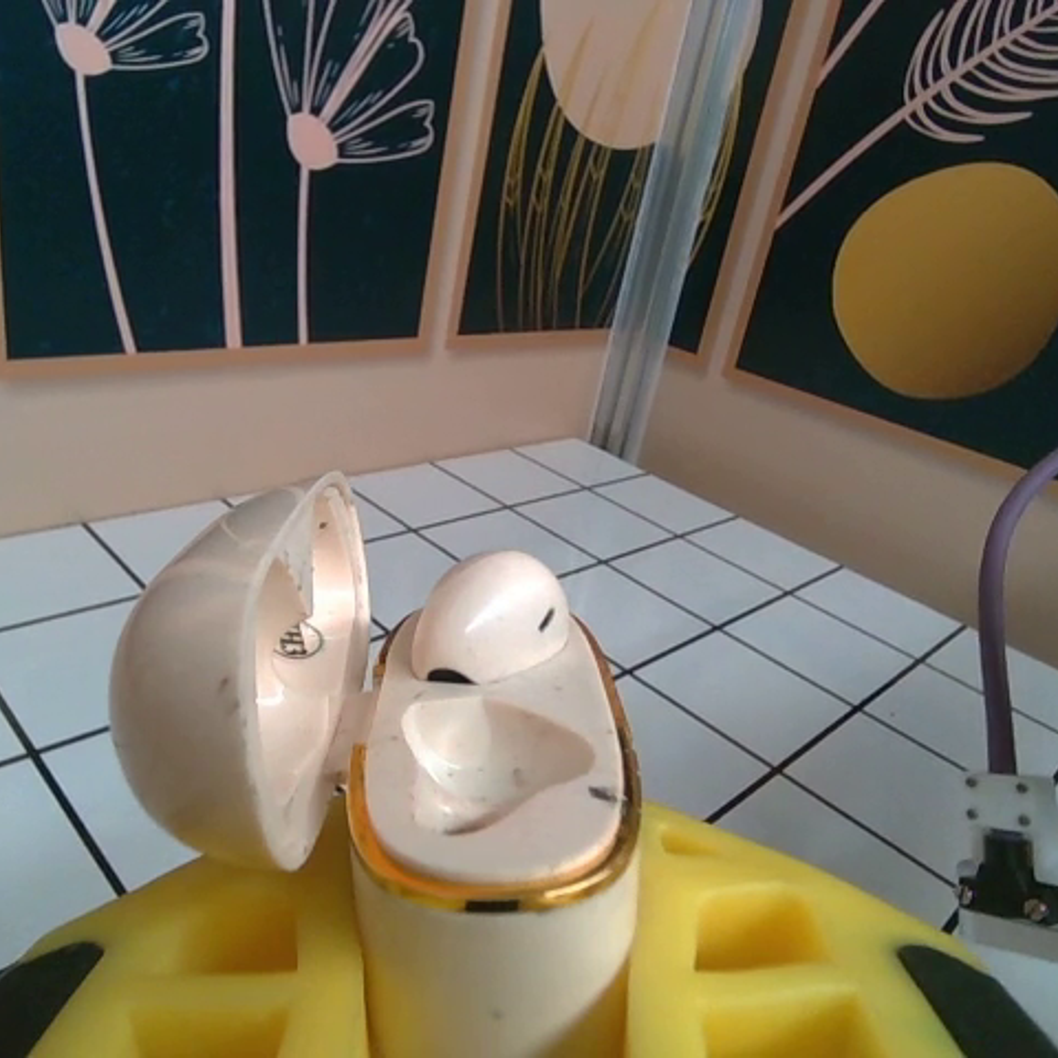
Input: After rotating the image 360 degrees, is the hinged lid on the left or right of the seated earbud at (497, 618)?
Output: left
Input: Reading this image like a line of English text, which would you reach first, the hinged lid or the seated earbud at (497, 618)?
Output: the hinged lid
